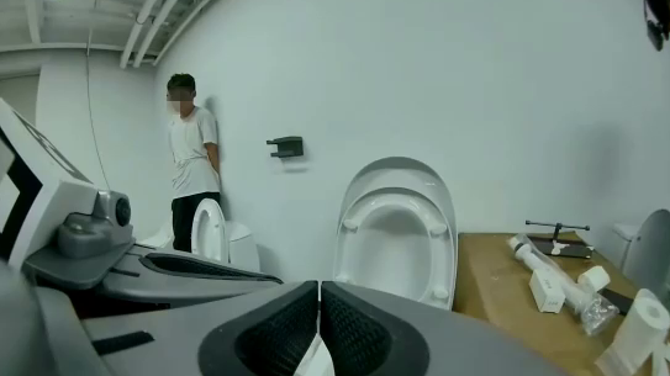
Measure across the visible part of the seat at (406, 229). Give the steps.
Physical size ≈ 33.7 cm
Opposite edges: (339, 220), (457, 237)
Size in the image = √((457 - 339)² + (237 - 220)²) = 119 px
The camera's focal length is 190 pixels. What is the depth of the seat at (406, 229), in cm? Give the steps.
Distance from the camera = focal length × physical size / size in the image = 190 × 33.7 / 119 = 53.8 cm
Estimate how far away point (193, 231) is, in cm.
106.0
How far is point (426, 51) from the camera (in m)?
0.603
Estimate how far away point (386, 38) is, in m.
0.661
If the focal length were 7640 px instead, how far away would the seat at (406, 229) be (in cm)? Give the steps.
Distance from the camera = focal length × physical size / size in the image = 7640 × 33.7 / 119 = 2163.6 cm
